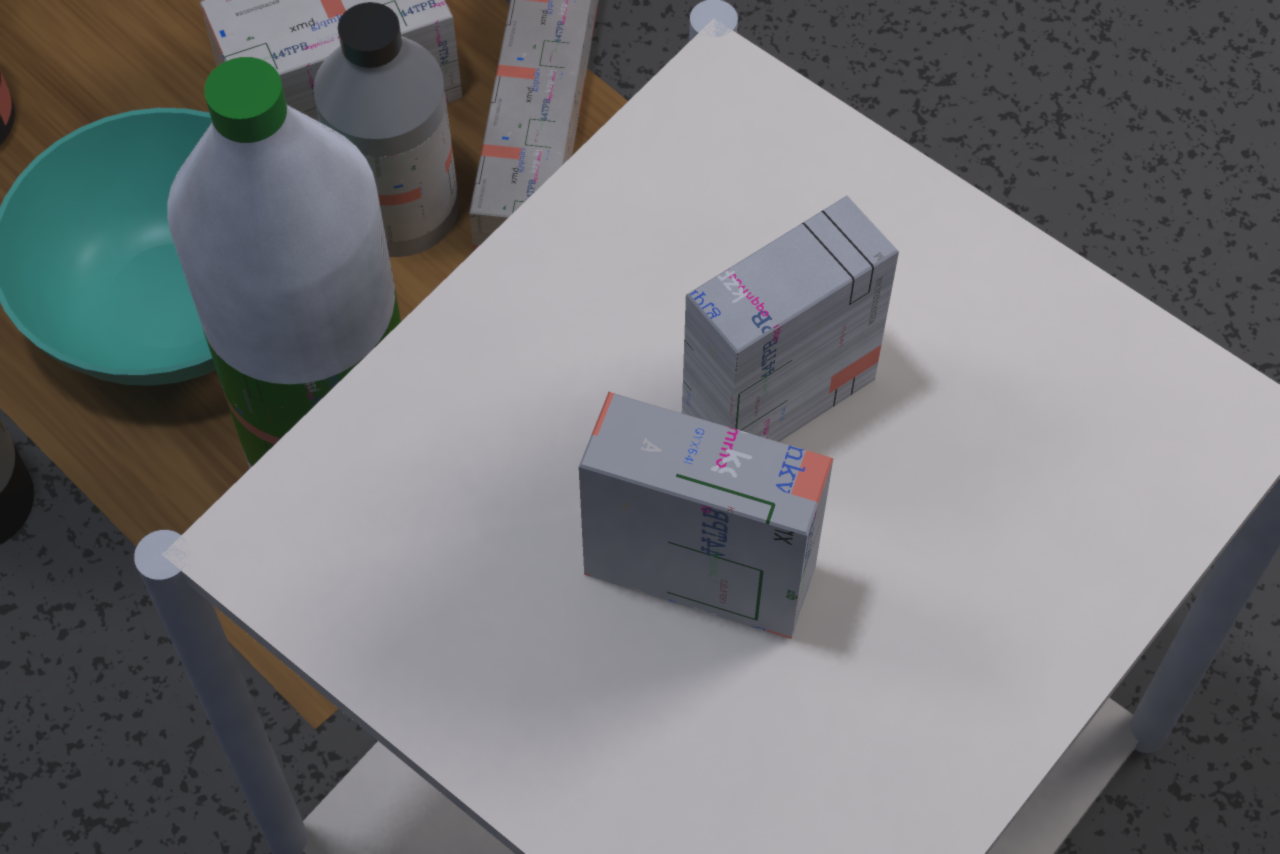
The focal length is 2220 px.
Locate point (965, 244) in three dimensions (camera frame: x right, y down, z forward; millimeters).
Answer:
(120, -67, 818)

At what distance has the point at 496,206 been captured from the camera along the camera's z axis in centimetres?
116.6

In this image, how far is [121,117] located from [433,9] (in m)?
0.174

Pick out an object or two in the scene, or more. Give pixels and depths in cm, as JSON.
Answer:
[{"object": "bottle", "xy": [393, 124], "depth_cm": 109.7}]

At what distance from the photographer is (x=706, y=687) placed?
0.735 metres

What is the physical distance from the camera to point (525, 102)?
1.199m

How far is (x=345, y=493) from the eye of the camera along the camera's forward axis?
769 mm

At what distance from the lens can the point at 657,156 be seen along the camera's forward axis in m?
0.837

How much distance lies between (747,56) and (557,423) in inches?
6.97

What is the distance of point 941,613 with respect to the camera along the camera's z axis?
74.8 centimetres

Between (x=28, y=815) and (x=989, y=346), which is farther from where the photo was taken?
(x=28, y=815)

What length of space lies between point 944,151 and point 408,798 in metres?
0.469

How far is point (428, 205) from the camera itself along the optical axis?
1.163m

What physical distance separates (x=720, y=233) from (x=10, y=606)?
467 mm

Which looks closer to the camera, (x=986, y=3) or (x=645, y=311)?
(x=645, y=311)

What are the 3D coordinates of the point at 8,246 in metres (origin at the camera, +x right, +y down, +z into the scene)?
(-0.324, -0.093, 1.139)

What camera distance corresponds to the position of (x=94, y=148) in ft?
3.839

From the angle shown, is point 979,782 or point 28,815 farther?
point 28,815
